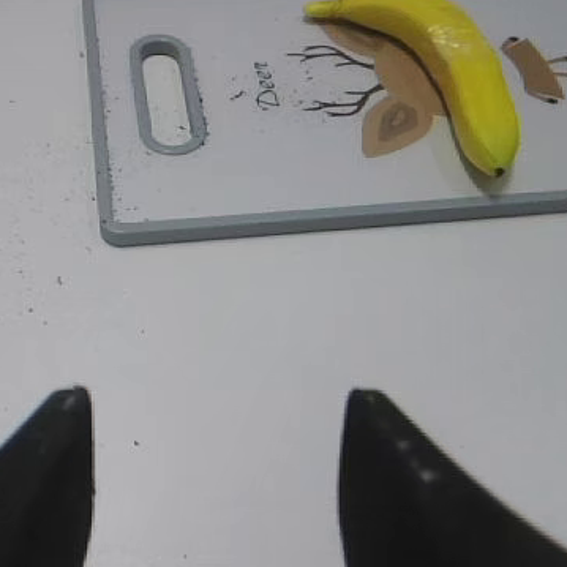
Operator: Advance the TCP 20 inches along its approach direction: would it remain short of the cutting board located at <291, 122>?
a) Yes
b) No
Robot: b)
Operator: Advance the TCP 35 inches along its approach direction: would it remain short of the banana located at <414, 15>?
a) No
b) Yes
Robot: a)
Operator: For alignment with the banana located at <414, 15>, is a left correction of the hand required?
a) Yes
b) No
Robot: b)
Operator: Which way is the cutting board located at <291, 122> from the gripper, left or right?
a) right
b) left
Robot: a)
